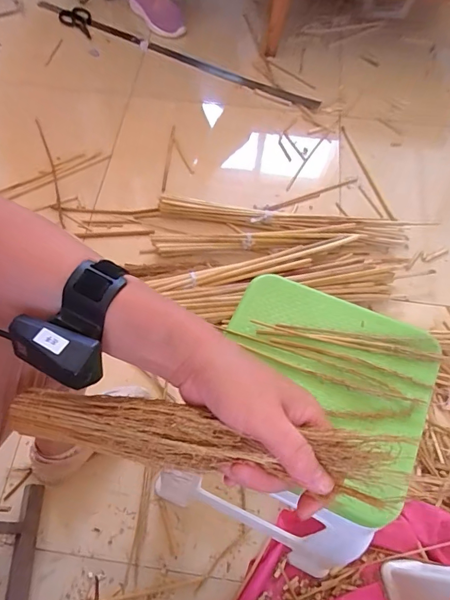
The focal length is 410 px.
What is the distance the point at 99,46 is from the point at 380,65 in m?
0.864

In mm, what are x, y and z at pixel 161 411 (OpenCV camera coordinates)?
(-45, 80, 272)

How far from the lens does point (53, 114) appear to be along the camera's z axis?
1365 millimetres

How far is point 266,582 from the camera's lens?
583mm

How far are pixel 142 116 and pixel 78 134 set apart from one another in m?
0.224

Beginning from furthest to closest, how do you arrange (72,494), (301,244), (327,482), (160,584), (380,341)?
1. (301,244)
2. (72,494)
3. (160,584)
4. (380,341)
5. (327,482)

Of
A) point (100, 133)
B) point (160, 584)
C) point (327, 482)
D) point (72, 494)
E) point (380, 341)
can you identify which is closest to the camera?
point (327, 482)

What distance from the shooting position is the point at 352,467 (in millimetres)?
236

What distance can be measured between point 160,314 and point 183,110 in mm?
1142

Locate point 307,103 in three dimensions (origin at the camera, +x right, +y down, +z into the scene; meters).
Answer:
(0.217, -0.518, 1.271)

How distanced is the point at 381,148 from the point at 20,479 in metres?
1.174

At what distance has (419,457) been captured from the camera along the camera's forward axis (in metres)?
0.724

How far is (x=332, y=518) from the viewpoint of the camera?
402mm

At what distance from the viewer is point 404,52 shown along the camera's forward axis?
1420 mm

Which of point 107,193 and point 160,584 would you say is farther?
point 107,193

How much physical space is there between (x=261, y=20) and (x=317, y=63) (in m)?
0.233

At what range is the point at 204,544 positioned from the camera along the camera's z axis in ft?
2.004

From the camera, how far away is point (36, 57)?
139.6cm

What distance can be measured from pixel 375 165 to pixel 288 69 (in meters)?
0.445

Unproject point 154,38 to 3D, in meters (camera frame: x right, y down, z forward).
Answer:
(-0.241, -0.811, 1.476)

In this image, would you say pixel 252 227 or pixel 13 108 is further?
pixel 13 108

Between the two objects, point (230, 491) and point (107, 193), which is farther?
point (107, 193)

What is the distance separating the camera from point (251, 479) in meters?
0.238
